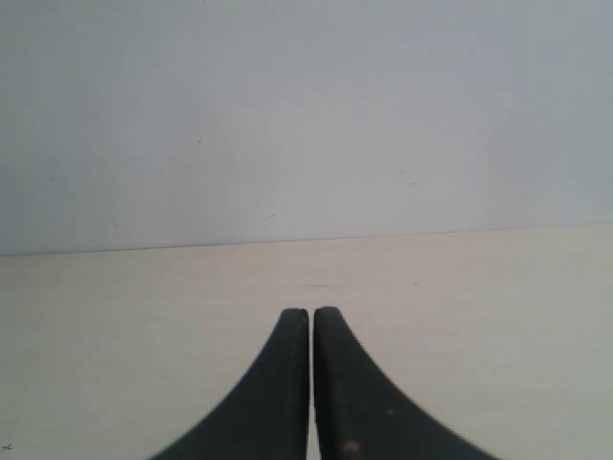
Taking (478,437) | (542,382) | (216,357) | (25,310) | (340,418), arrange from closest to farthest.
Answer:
(340,418) → (478,437) → (542,382) → (216,357) → (25,310)

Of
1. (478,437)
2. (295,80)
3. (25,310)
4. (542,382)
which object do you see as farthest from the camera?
(295,80)

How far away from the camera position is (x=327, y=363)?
0.294ft

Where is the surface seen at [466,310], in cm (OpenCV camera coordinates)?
(16.6, 10.2, 48.9)

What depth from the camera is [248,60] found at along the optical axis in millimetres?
621

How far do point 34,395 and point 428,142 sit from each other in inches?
20.91

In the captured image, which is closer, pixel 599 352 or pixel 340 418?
pixel 340 418

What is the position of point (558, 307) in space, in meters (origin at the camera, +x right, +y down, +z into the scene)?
(0.256, 0.097, 0.482)

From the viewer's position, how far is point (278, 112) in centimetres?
64.0

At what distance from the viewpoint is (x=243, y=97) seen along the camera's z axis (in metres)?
0.635

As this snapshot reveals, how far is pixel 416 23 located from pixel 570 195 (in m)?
0.319

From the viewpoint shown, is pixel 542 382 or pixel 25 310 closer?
pixel 542 382

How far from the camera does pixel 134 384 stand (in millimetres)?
413

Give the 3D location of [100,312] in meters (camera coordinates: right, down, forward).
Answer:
(-0.230, 0.114, 0.534)

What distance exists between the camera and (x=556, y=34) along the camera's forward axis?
1.977 feet

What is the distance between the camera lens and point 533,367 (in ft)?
1.315

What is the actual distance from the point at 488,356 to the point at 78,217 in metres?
0.567

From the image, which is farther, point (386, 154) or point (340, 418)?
point (386, 154)

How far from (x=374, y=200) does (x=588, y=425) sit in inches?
15.26

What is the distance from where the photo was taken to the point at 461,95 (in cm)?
62.9

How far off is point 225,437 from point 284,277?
1.729 feet

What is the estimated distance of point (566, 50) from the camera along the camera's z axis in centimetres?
60.8

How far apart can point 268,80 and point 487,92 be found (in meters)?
0.289
